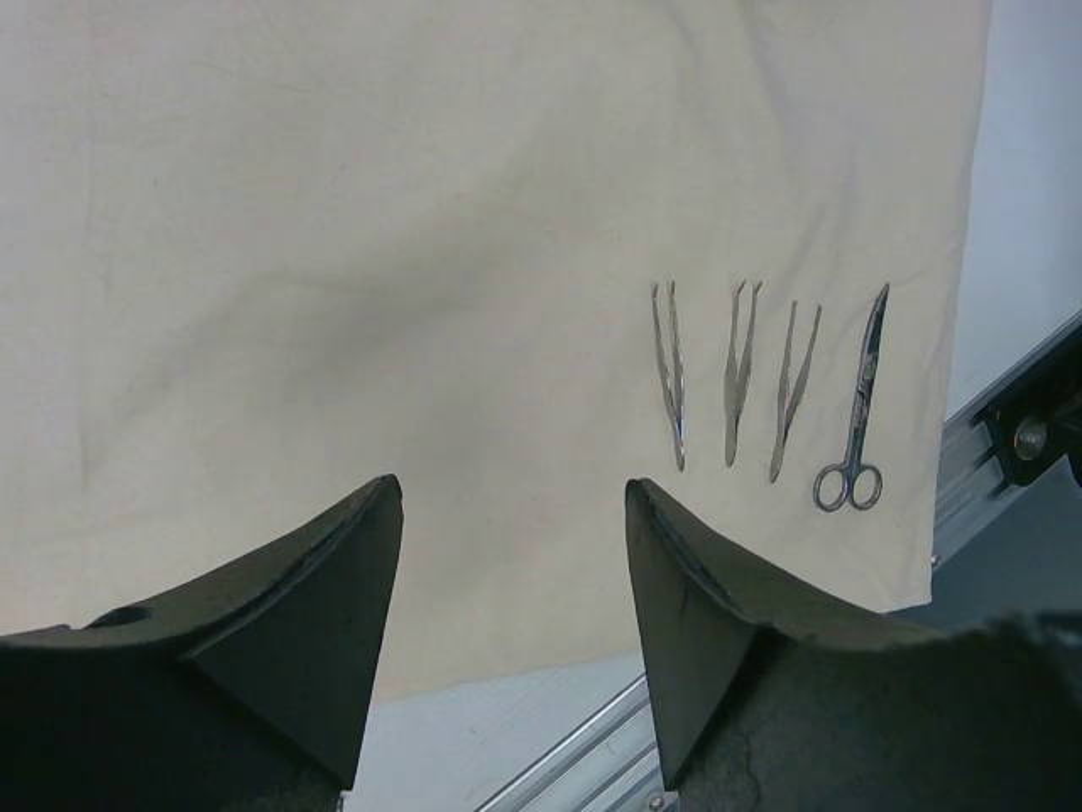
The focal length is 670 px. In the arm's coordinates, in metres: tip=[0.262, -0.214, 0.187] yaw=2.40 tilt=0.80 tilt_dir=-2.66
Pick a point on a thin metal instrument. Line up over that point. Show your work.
Thin metal instrument: at (786, 401)
Where the gripper would land: (409, 398)
Gap right in the picture: about 0.212 m
Gap up in the picture: about -0.008 m
Picture right, in the arm's axes = (cos(yaw), sin(yaw)) = (cos(2.40), sin(2.40)) = (-0.737, 0.675)
Picture up, in the arm's axes = (-sin(yaw), cos(yaw)) = (-0.675, -0.737)
Move = gap right * picture right + gap up * picture up = 0.212 * (-0.737, 0.675) + (-0.008) * (-0.675, -0.737) = (-0.151, 0.149) m
Goal = tip + move = (0.262, -0.214) + (-0.151, 0.149) = (0.111, -0.065) m
Distance to move = sqrt((-0.151)^2 + 0.149^2) = 0.212 m
Already lined up (within 0.02 m)? 0.212 >= 0.02, so no
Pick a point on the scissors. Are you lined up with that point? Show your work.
Scissors: at (851, 469)
Where the gripper would land: (409, 398)
Gap right in the picture: about 0.264 m
Gap up in the picture: about -0.051 m
Picture right, in the arm's axes = (cos(yaw), sin(yaw)) = (cos(2.40), sin(2.40)) = (-0.737, 0.675)
Picture up, in the arm's axes = (-sin(yaw), cos(yaw)) = (-0.675, -0.737)
Move = gap right * picture right + gap up * picture up = 0.264 * (-0.737, 0.675) + (-0.051) * (-0.675, -0.737) = (-0.160, 0.216) m
Goal = tip + move = (0.262, -0.214) + (-0.160, 0.216) = (0.102, 0.002) m
Distance to move = sqrt((-0.160)^2 + 0.216^2) = 0.269 m
Lined up (within 0.02 m)? 0.269 >= 0.02, so no
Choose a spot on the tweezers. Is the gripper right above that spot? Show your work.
Tweezers: at (737, 376)
Where the gripper would land: (409, 398)
Gap right in the picture: about 0.177 m
Gap up in the picture: about 0.008 m
Picture right, in the arm's axes = (cos(yaw), sin(yaw)) = (cos(2.40), sin(2.40)) = (-0.737, 0.675)
Picture up, in the arm's axes = (-sin(yaw), cos(yaw)) = (-0.675, -0.737)
Move = gap right * picture right + gap up * picture up = 0.177 * (-0.737, 0.675) + 0.008 * (-0.675, -0.737) = (-0.136, 0.114) m
Goal = tip + move = (0.262, -0.214) + (-0.136, 0.114) = (0.126, -0.100) m
Distance to move = sqrt((-0.136)^2 + 0.114^2) = 0.177 m
Lined up (within 0.02 m)? 0.177 >= 0.02, so no
